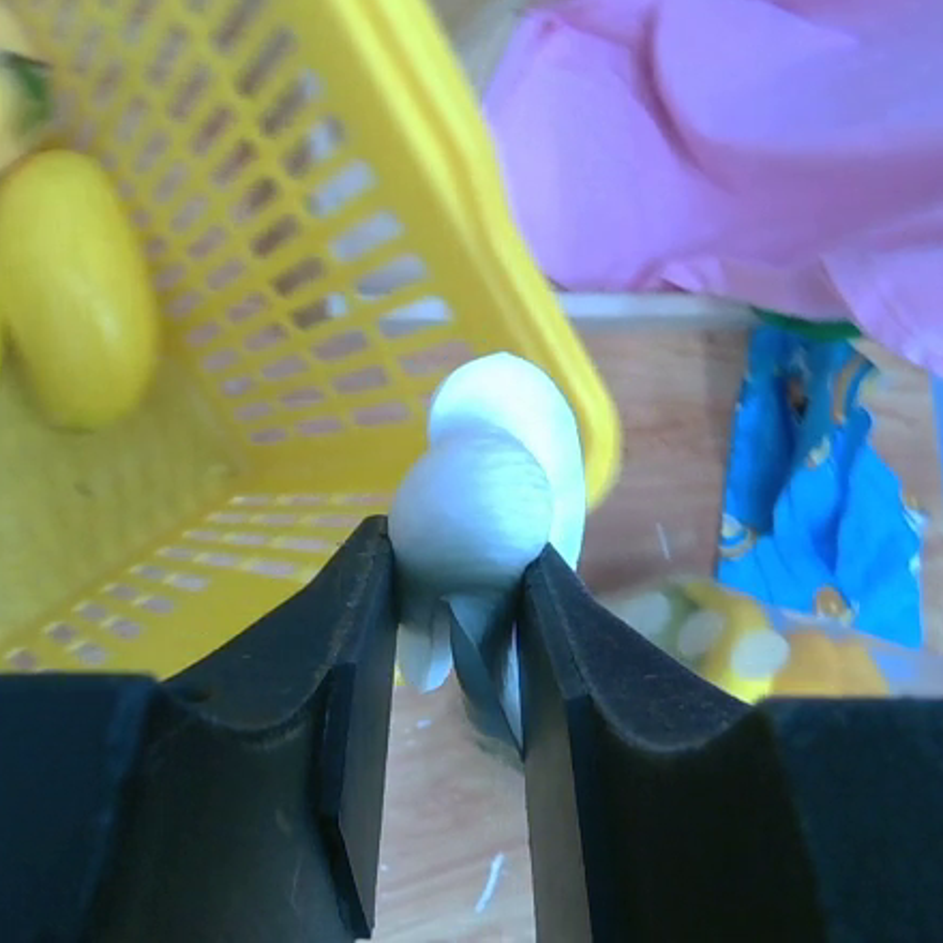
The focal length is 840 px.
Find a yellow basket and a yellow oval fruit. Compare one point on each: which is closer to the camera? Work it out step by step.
Yellow basket: pixel (260, 76), depth ~ 27.5 cm
Yellow oval fruit: pixel (69, 283), depth ~ 34.6 cm
Comparison: 27.5 < 34.6
Answer: yellow basket
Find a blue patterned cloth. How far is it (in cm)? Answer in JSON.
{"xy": [821, 530], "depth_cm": 66.8}
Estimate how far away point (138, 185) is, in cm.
35.9
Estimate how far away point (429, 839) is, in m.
0.475
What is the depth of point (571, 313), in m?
0.504
